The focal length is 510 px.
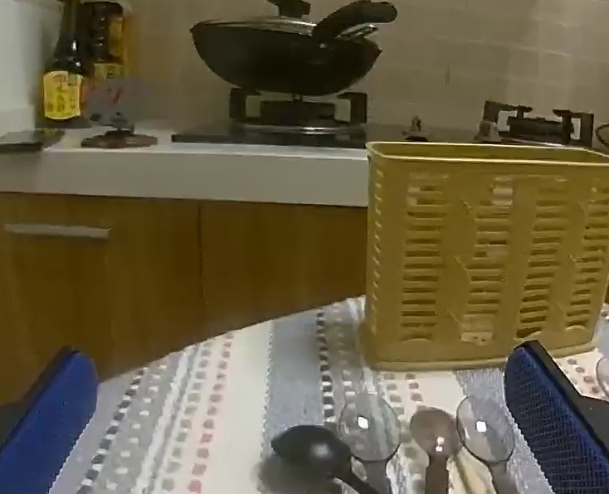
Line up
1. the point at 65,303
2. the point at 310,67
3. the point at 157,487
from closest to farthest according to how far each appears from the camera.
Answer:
the point at 157,487 < the point at 65,303 < the point at 310,67

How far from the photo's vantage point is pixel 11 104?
0.752 metres

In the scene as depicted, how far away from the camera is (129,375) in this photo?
1.076 ft

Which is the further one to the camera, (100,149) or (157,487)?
(100,149)

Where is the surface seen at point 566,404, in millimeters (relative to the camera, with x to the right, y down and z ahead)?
(50, 31, 86)

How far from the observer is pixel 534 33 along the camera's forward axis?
1.017 metres

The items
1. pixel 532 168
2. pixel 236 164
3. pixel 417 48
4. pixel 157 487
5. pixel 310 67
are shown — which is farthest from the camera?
pixel 417 48

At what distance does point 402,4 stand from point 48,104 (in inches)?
29.73

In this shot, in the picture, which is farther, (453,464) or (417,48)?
(417,48)

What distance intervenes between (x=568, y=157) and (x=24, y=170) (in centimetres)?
56.2

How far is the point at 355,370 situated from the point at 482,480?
12.8 cm

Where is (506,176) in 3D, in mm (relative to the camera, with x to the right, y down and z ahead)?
(125, -42, 296)

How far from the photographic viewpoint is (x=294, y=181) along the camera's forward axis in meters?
0.524

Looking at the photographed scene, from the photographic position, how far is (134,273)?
0.575 meters

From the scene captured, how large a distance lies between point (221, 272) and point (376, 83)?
669 mm

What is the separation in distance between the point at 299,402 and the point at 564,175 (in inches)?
8.76

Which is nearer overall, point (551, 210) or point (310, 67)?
point (551, 210)

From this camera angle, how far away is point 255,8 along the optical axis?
102.0cm

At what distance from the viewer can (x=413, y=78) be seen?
1059 mm

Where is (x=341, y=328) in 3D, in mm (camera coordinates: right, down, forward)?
(29, 65, 401)

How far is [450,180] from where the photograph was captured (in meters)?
0.298

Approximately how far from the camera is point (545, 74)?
3.424 feet

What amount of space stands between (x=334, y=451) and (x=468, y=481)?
7.3 centimetres
